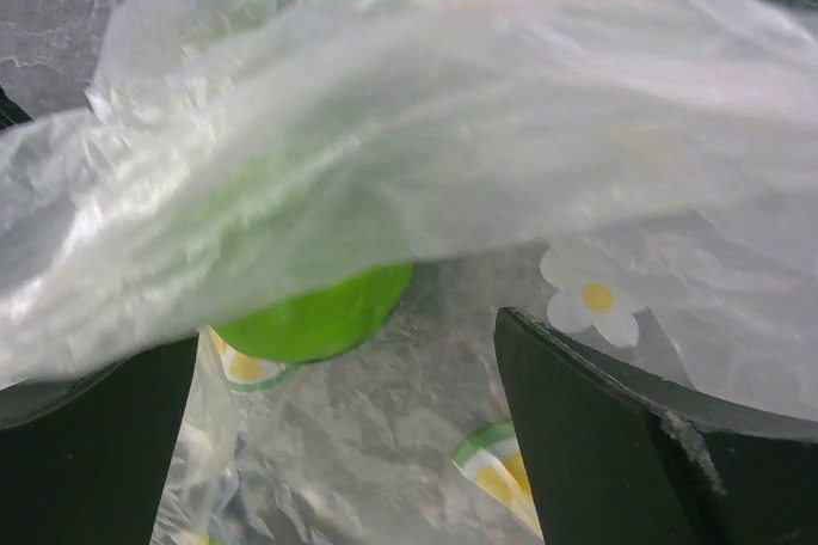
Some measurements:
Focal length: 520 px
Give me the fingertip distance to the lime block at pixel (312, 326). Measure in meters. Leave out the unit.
0.021

